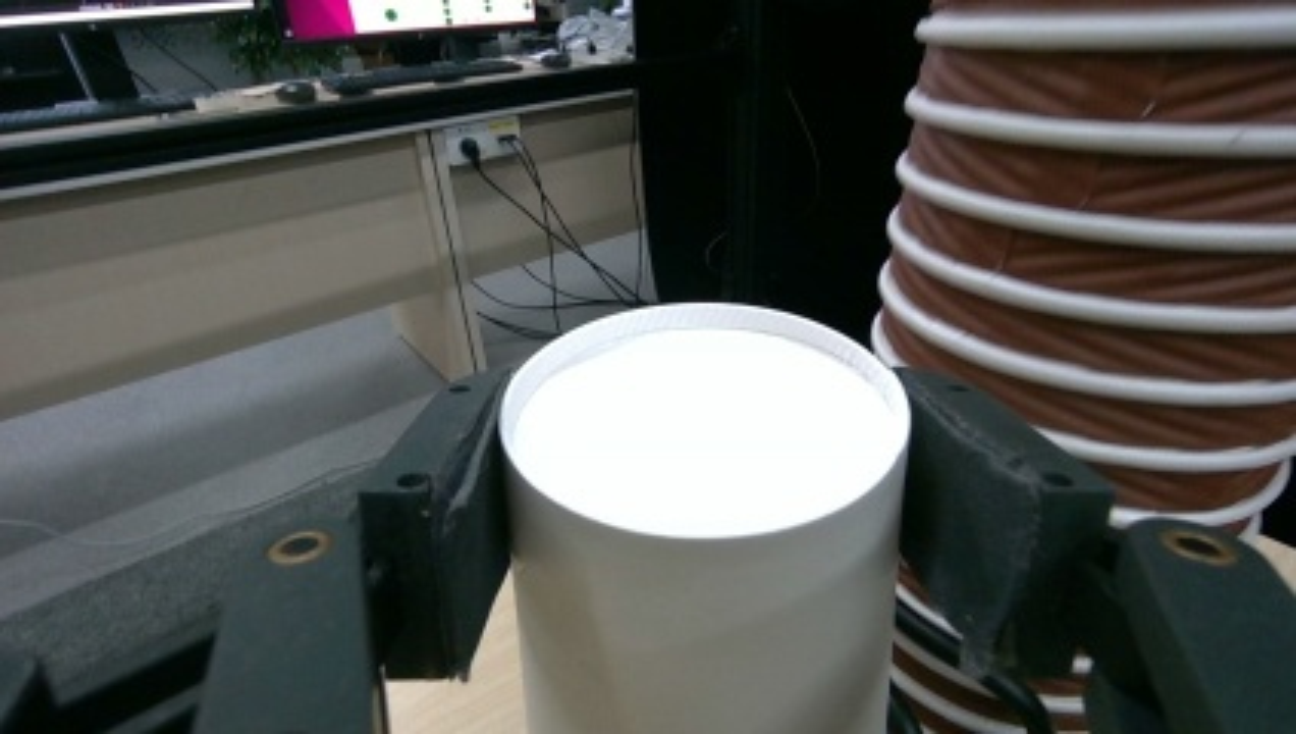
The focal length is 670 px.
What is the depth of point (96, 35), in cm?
146.6
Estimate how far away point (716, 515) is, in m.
0.074
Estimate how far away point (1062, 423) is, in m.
0.123
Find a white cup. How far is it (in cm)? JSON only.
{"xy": [704, 506], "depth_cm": 7.5}
